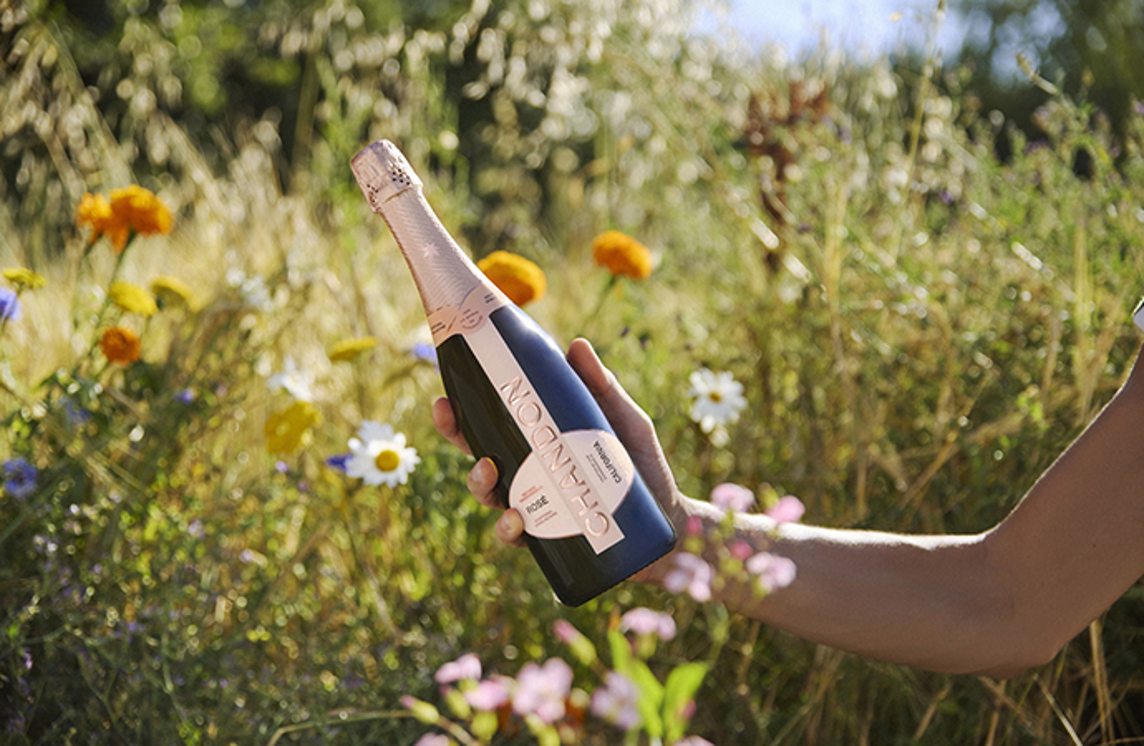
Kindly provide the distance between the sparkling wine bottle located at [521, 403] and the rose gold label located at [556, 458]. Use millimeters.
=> approx 55 mm
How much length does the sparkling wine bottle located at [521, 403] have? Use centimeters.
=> My estimate is 31.0 cm.
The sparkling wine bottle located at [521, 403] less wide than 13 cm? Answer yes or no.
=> Yes.
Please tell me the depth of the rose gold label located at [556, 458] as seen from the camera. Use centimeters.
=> It's 71.9 cm away.
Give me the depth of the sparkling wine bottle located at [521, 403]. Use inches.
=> 29.9 in from the camera.
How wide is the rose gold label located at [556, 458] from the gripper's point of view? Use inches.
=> Something like 2.5 in.
